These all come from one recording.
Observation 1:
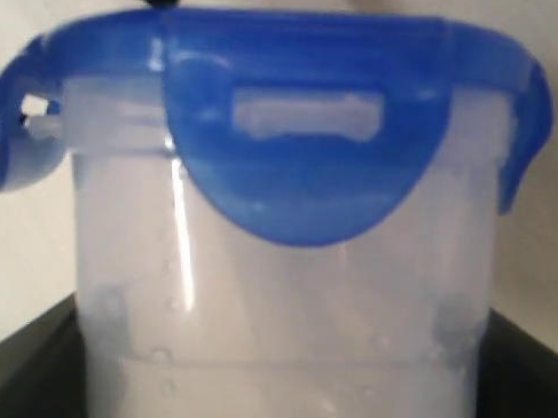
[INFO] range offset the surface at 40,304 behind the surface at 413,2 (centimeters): 12
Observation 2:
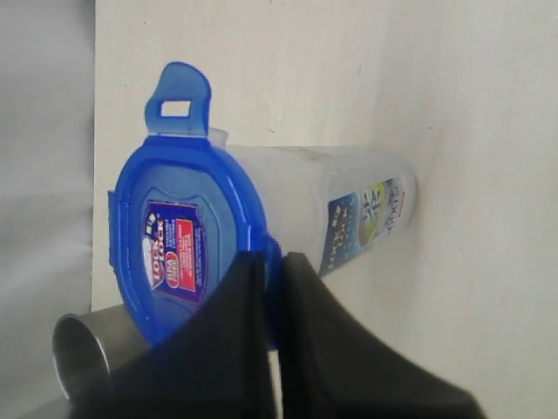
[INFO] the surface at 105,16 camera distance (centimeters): 46
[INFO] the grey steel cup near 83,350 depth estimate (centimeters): 36
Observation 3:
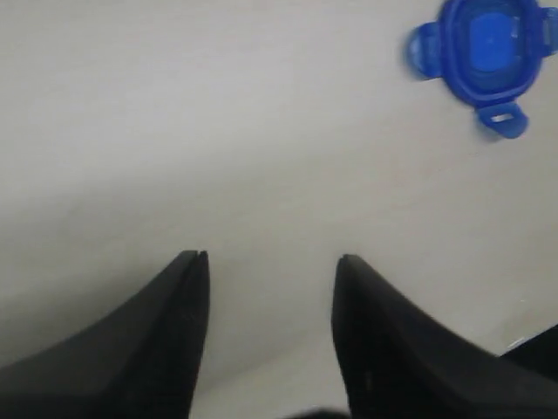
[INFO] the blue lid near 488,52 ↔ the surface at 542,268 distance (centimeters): 16
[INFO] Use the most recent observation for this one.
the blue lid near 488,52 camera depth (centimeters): 29
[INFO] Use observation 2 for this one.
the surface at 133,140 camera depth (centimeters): 46
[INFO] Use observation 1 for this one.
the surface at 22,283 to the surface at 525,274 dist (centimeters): 23
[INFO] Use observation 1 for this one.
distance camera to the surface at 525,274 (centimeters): 15
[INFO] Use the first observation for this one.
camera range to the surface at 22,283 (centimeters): 28
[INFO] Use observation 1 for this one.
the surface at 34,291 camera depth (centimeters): 27
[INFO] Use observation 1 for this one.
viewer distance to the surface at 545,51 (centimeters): 13
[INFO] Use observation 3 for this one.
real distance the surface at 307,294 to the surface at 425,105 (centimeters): 14
